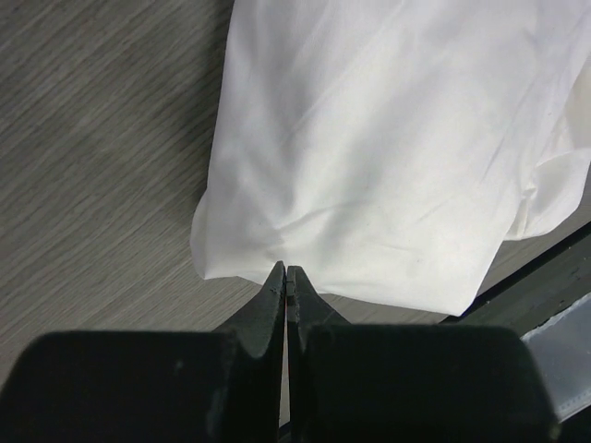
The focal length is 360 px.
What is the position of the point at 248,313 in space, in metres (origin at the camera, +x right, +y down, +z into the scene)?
(-0.012, 0.023, 0.092)

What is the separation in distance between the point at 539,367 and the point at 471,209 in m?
0.446

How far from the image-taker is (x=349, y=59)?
0.124 meters

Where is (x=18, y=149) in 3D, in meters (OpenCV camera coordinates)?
(-0.115, -0.031, 0.149)

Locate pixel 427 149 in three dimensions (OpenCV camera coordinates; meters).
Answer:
(0.054, -0.030, 0.149)

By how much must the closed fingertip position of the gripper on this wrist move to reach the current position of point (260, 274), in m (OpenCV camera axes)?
(-0.013, 0.005, 0.016)

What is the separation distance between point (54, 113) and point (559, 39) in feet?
0.708

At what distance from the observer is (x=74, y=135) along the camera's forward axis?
152 mm

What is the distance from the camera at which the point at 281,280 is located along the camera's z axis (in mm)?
122

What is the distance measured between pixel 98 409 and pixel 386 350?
0.025 meters

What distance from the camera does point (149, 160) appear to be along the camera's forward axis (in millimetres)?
169

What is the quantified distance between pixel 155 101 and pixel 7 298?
0.130 meters

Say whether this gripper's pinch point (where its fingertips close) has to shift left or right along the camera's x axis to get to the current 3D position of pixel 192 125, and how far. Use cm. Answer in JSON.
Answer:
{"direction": "left", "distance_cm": 4.4}

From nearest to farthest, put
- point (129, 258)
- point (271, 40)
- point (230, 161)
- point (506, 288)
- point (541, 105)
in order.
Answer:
1. point (271, 40)
2. point (230, 161)
3. point (541, 105)
4. point (129, 258)
5. point (506, 288)

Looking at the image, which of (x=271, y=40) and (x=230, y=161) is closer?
(x=271, y=40)

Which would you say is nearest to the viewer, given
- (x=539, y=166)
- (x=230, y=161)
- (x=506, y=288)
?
(x=230, y=161)

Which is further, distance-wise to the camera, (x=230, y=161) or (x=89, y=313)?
(x=89, y=313)

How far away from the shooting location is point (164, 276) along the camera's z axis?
0.209 m

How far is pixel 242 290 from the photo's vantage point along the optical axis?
235 millimetres

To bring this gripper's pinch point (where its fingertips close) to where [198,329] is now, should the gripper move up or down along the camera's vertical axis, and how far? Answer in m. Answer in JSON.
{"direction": "down", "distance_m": 0.052}

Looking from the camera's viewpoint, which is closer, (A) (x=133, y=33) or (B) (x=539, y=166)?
(A) (x=133, y=33)

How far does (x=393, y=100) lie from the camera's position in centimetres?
13.6

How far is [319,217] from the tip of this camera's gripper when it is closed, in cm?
2.5

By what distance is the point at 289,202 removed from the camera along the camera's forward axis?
0.473 ft

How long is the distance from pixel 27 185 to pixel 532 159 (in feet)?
0.798

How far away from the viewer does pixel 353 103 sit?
132 millimetres

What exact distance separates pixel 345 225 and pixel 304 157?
1.46 inches
